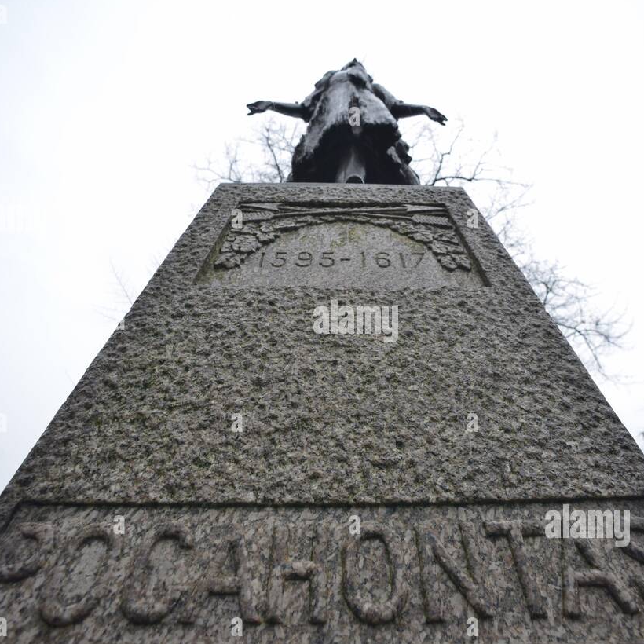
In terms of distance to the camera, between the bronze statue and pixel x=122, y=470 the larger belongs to the bronze statue.
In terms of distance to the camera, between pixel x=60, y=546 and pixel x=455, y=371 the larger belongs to pixel x=455, y=371.
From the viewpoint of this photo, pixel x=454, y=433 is 109.0cm away.
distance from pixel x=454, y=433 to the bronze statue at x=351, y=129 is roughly 169.1cm
